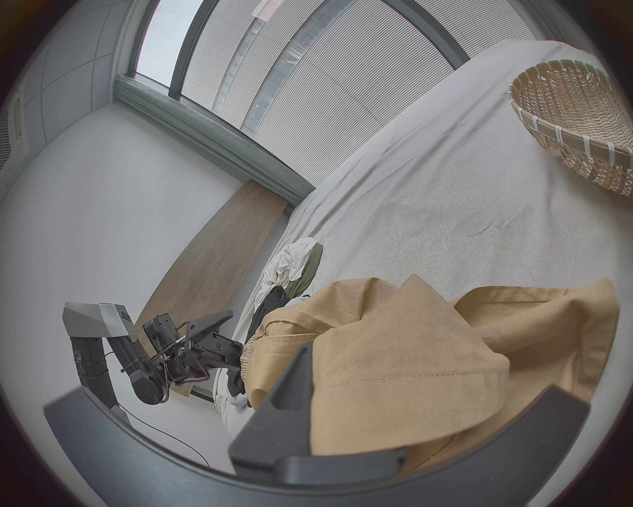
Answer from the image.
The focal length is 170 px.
depth from camera for the surface at (189, 130)
Answer in centimeters. -> 98.6 cm
The surface at (333, 212) is how far from the camera (centimeters)? -> 60.7 cm
What's the distance from my viewpoint to the surface at (239, 182) (centimeters)? -> 135.0 cm
